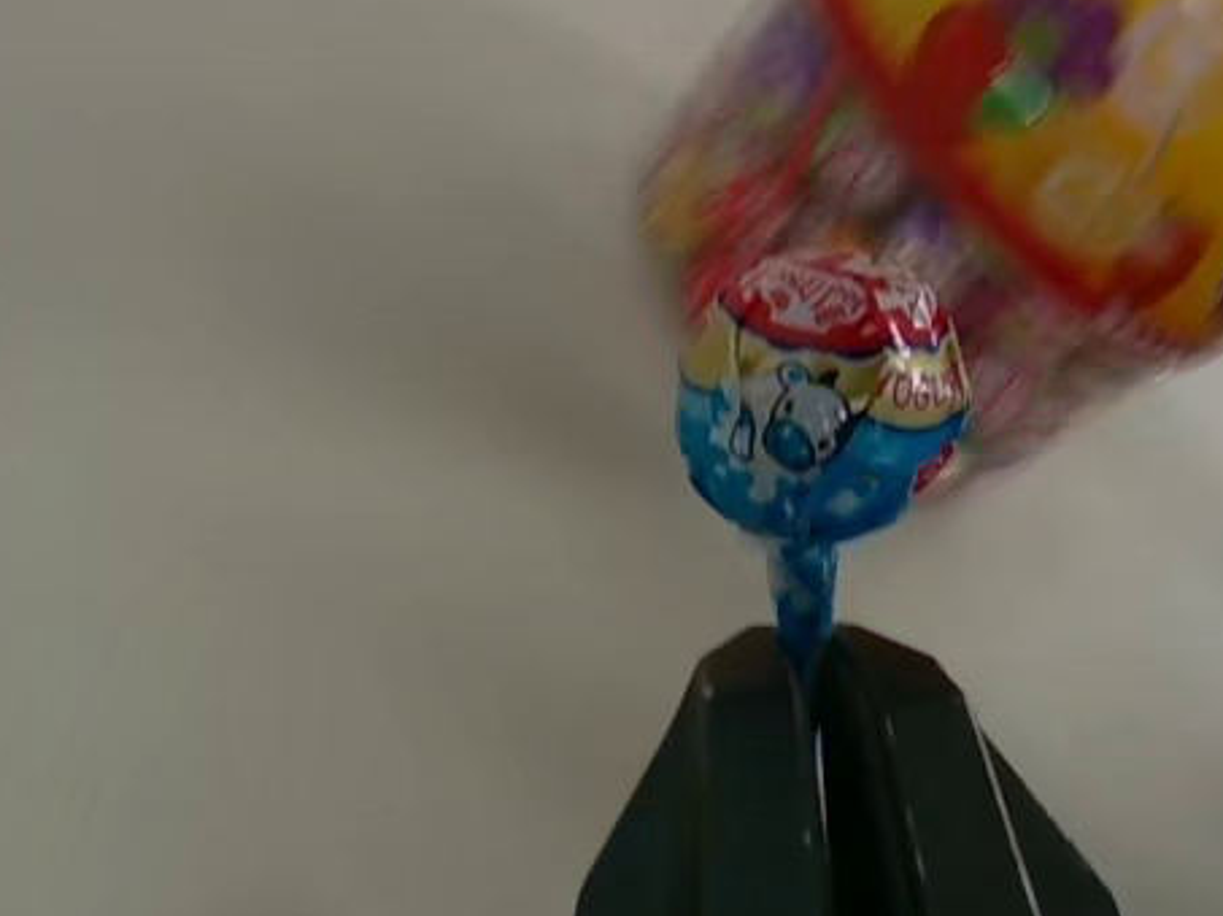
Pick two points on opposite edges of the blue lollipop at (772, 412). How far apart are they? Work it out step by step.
Physical span ≈ 2.5 cm
Endpoints: (683, 351), (905, 505)
Apparent span = √((905 − 683)² + (505 − 351)²) = 270 px
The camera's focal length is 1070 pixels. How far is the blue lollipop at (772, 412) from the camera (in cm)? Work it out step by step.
Distance = focal length × physical span / apparent span = 1070 × 2.5 / 270 = 9.9 cm
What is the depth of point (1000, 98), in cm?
18.6
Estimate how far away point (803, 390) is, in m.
0.09
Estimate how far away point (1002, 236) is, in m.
0.20
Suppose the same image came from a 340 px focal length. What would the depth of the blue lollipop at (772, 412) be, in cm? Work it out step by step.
Distance = focal length × physical span / apparent span = 340 × 2.5 / 270 = 3.1 cm
